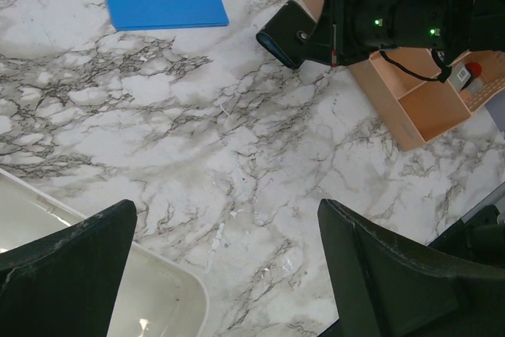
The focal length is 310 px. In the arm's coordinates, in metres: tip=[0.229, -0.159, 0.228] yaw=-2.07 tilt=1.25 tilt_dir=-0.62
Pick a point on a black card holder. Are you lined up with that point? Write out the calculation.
Black card holder: at (286, 30)
Going straight down, the gripper lands at: (164, 249)
Gap right in the picture ~ 0.150 m
Gap up in the picture ~ 0.324 m
Picture right, in the arm's axes = (cos(yaw), sin(yaw)) = (cos(-2.07), sin(-2.07)) = (-0.479, -0.878)
Picture up, in the arm's axes = (-sin(yaw), cos(yaw)) = (0.878, -0.479)
Move = gap right * picture right + gap up * picture up = 0.150 * (-0.479, -0.878) + 0.324 * (0.878, -0.479) = (0.213, -0.287) m
New position = tip + move = (0.229, -0.159) + (0.213, -0.287) = (0.442, -0.446) m
Distance to move = sqrt(0.213**2 + (-0.287)**2) = 0.357 m
Lined up (within 0.02 m)? 0.357 >= 0.02, so no
